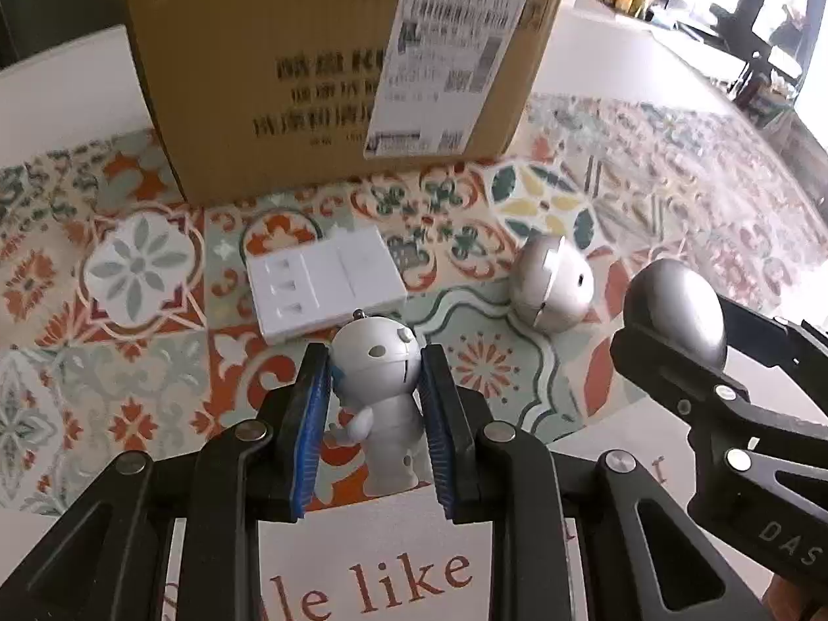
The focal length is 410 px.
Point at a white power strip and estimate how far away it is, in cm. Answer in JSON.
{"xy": [310, 287], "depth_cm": 20.2}
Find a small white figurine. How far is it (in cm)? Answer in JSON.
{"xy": [376, 358], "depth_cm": 10.0}
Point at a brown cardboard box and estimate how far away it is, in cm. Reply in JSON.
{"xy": [259, 25], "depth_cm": 15.8}
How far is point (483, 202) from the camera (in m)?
0.269
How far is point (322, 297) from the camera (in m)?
0.199
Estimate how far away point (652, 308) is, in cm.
11.3
